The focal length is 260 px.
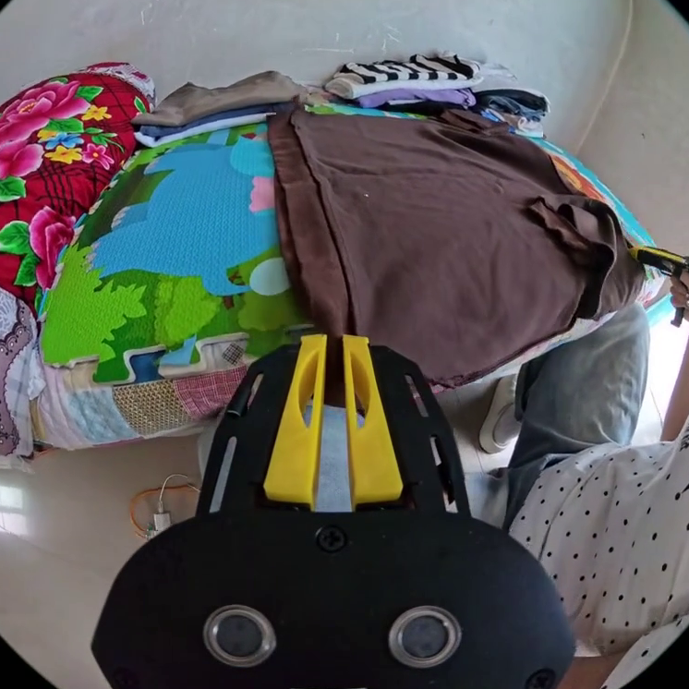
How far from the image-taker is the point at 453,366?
30.9 centimetres

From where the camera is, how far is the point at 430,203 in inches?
14.02

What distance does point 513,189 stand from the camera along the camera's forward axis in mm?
409

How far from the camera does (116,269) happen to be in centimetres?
25.7

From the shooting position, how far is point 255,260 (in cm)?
28.8

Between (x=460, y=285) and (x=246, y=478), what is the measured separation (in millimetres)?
312

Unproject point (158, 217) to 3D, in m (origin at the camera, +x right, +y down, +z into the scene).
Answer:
(-0.286, -0.192, 0.308)

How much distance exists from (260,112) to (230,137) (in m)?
0.130

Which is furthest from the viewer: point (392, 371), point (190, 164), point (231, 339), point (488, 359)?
point (190, 164)

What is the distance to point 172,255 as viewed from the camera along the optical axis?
0.279 metres

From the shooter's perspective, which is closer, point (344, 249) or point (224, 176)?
point (344, 249)

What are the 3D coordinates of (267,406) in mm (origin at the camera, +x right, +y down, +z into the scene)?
(-26, 21, 83)

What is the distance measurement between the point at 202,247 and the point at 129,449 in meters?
0.949

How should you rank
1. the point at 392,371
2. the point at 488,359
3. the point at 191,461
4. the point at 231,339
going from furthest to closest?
the point at 191,461
the point at 488,359
the point at 231,339
the point at 392,371

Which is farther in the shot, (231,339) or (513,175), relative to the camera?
(513,175)

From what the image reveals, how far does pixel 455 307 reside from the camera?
0.293m

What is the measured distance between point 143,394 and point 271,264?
0.694ft

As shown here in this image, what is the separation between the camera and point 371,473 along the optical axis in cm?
6.7

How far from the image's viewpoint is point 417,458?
0.070 m

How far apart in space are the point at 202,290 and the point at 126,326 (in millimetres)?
101

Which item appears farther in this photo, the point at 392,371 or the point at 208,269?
the point at 208,269

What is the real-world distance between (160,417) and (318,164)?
17.59 inches

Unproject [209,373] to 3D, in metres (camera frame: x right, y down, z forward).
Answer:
(-0.143, 0.032, 0.252)
